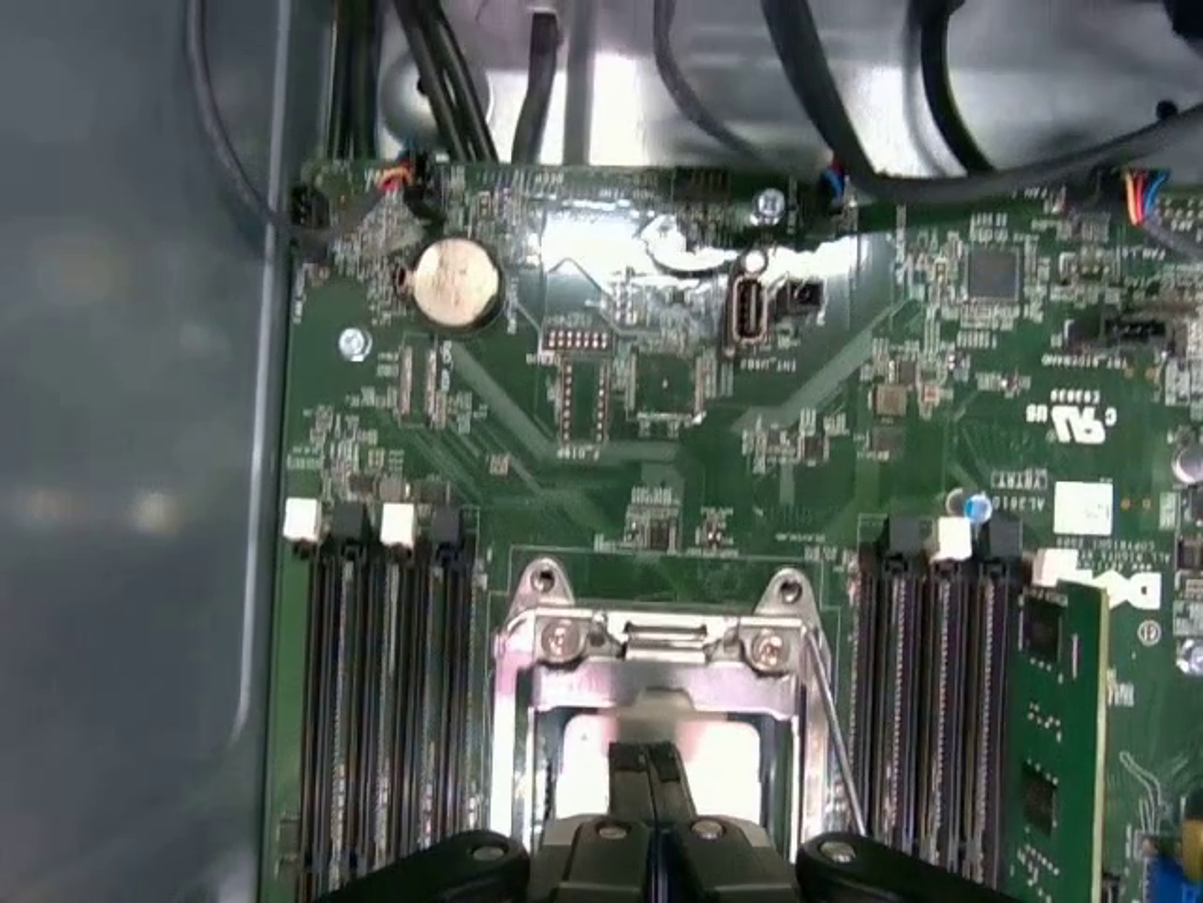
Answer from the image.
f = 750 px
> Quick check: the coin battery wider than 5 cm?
no
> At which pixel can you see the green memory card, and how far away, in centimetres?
1051,751, 14.7 cm
